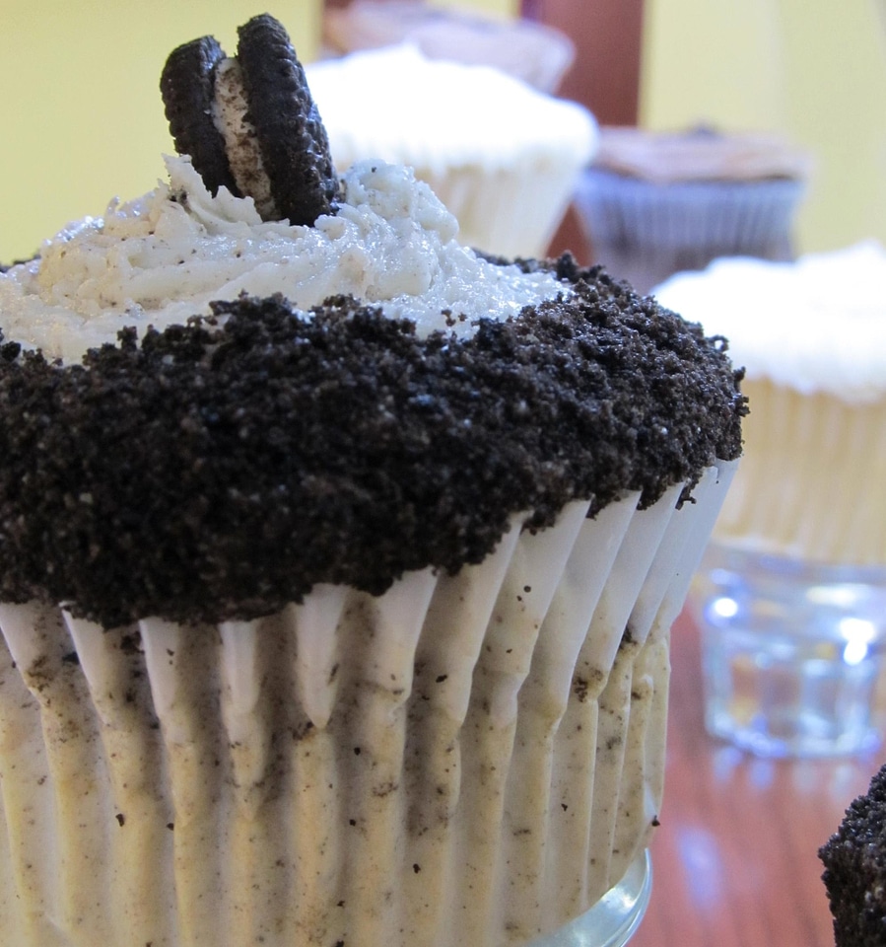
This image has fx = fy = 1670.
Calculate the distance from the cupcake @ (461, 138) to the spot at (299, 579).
~19.1 cm
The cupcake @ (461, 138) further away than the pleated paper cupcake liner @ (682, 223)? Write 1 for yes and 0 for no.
0
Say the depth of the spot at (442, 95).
~37.8 cm
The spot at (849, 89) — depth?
~45.2 cm
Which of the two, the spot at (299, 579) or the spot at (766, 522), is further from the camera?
the spot at (766, 522)
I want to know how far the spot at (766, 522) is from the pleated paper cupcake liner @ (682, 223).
~17.7 cm
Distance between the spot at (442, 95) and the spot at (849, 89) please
~13.4 cm
